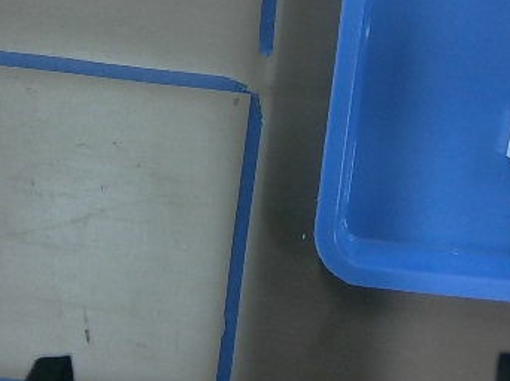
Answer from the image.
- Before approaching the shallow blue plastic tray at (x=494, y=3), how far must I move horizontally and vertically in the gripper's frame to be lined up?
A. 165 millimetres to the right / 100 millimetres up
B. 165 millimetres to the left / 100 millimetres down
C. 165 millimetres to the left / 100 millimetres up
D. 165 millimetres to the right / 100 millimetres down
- A.
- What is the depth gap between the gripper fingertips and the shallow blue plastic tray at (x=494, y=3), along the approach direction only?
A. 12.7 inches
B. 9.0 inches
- A.
